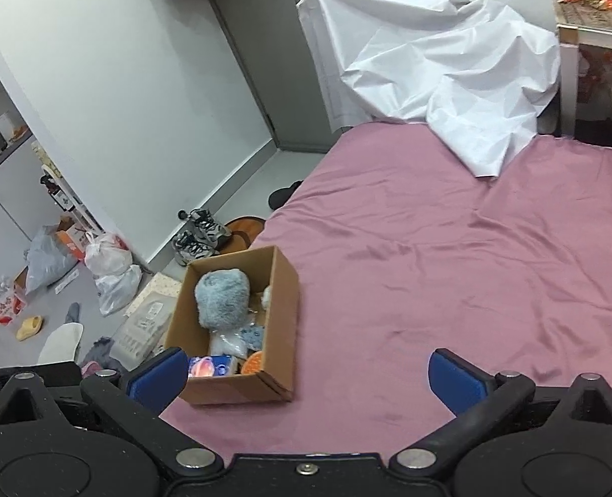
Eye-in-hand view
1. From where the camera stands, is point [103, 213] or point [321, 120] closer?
point [103, 213]
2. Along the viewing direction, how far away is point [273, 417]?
43.5 cm
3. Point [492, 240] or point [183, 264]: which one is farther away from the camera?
point [183, 264]
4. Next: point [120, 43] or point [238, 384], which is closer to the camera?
point [238, 384]
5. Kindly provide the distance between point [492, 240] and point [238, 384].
39.0 cm
